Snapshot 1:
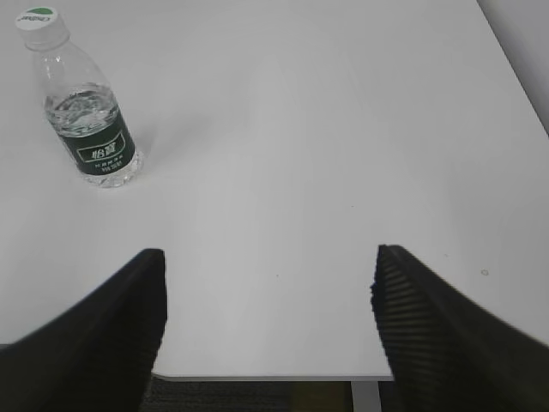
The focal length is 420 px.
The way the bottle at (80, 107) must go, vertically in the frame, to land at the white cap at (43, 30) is up.
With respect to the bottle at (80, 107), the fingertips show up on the right side of the frame.
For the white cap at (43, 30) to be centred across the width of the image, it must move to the right.
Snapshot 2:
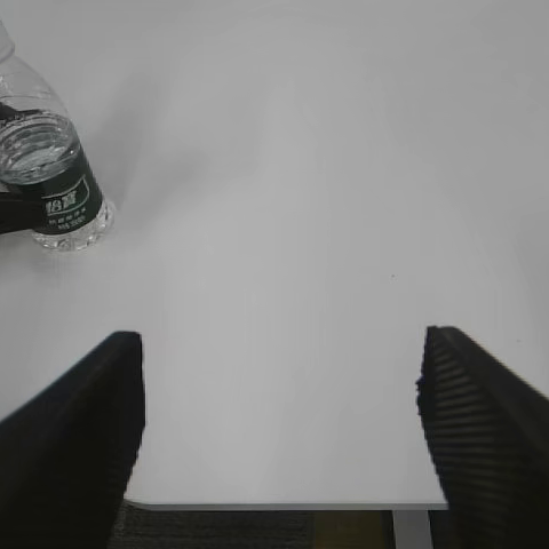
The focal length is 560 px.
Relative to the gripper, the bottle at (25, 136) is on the left.
